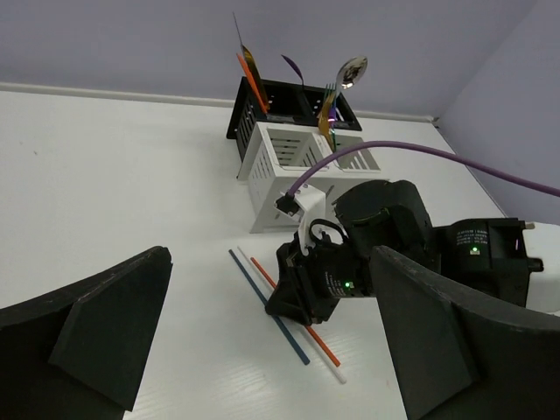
**Question:** Quick one: point [271, 151] or point [537, 119], which is farther out from the camera?
[a] point [271, 151] [b] point [537, 119]
**Answer:** [b]

**Question:** what is distance of point [96, 248] to the camera
[a] 3.6in [b] 17.0in [c] 7.8in [d] 1.7in
**Answer:** [b]

**Question:** which one is more distant point [25, 323] or point [121, 342]
[a] point [121, 342] [b] point [25, 323]
**Answer:** [a]

**Question:** How far do you reckon point [537, 119] is from point [96, 248]?
[a] 36.2in [b] 8.8in [c] 4.3in [d] 17.9in
**Answer:** [a]

**Question:** At what distance from the camera does point [87, 393] appear?
[a] 3.5in [b] 32.6in [c] 7.4in [d] 15.5in
**Answer:** [a]

**Question:** I want to know how far point [540, 198] is from the camera.
[a] 94.1in [b] 30.5in [c] 64.6in [d] 44.4in
**Answer:** [b]

**Question:** Let me check the distance from point [87, 393] to point [271, 151].
[a] 4.9in [b] 7.2in [c] 10.6in [d] 15.5in
**Answer:** [d]

